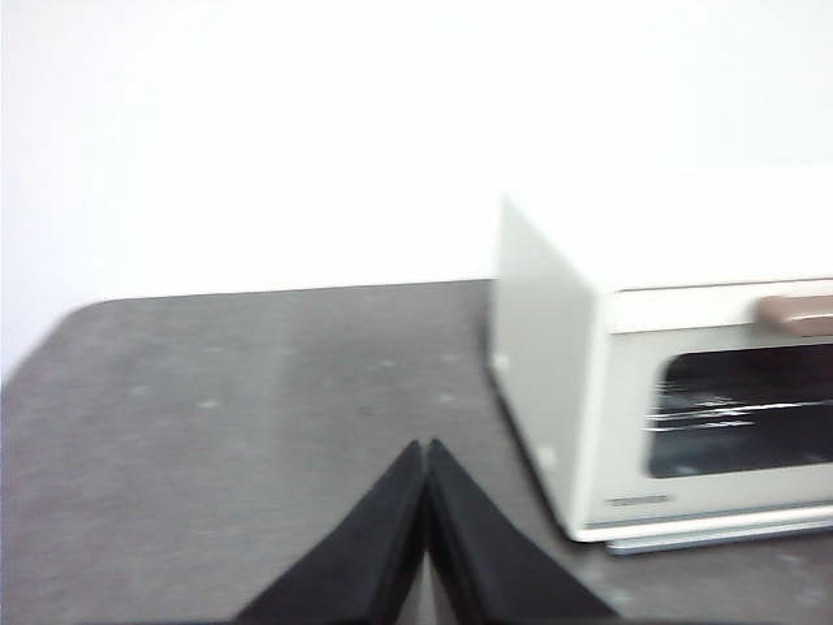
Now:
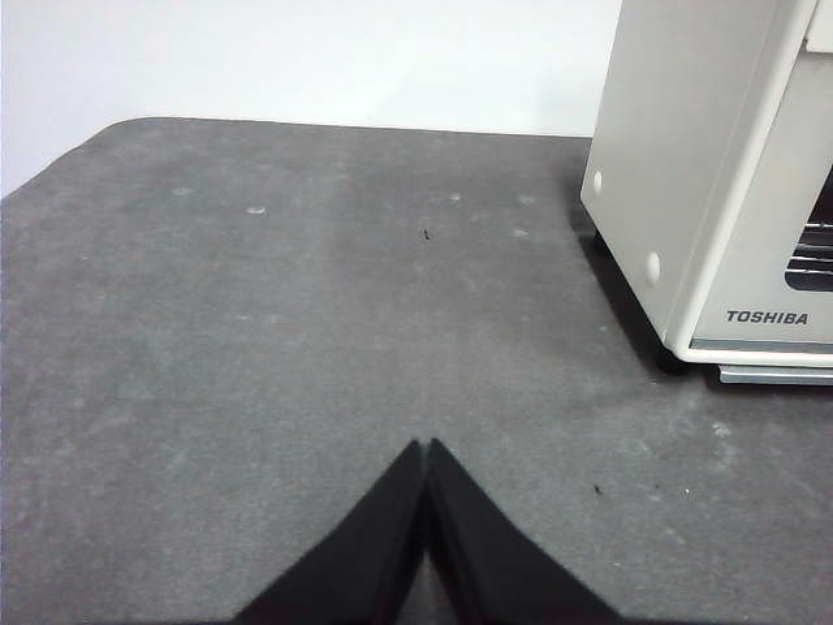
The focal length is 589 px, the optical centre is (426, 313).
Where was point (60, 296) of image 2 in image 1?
[40, 530]
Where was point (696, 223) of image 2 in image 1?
[569, 436]
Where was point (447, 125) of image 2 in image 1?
[376, 281]
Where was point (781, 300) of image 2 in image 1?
[644, 487]
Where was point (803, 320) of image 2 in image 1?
[664, 499]
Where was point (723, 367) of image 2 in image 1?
[612, 543]
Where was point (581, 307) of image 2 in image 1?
[500, 478]
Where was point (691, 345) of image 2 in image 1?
[584, 528]
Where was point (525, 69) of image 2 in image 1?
[439, 231]
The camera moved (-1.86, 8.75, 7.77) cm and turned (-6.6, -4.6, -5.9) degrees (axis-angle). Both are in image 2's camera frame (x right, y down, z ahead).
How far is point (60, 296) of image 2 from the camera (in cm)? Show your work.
Match in image 1: (40, 530)
Lens distortion: small
Without the rotation = (40, 530) rotated by (6.6, 4.6, 5.9) degrees = (99, 413)
Shift in y = 413 − 296 = 117 px
Pixels from centre = 413 − 313 = 100 px
Depth = (focal length × move down − pixels from centre × move ahead) ÷ shift = (589 × 8.75 − 100 × 7.77) ÷ 117 = (5153.75 − 777) ÷ 117 = 4376.75 ÷ 117 = 37.4 cm
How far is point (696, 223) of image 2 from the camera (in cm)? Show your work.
Match in image 1: (569, 436)
Lens distortion: small
Without the rotation = (569, 436) rotated by (6.6, 4.6, 5.9) degrees = (607, 385)
Shift in y = 385 − 223 = 162 px
Pixels from centre = 385 − 313 = 72 px
Depth = (focal length × move down − pixels from centre × move ahead) ÷ shift = (589 × 8.75 − 72 × 7.77) ÷ 162 = (5153.75 − 559.44) ÷ 162 = 4594.31 ÷ 162 = 28.4 cm
